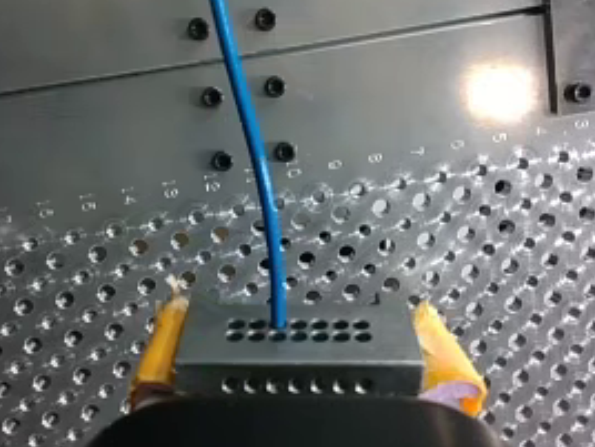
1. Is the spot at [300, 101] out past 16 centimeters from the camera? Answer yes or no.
yes
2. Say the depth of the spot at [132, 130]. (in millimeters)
about 314 millimeters
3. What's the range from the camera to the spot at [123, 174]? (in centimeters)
about 32 centimeters
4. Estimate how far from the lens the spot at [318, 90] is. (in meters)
about 0.32 meters
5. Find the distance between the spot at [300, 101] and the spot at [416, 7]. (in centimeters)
about 7 centimeters
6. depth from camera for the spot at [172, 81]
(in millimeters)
about 311 millimeters
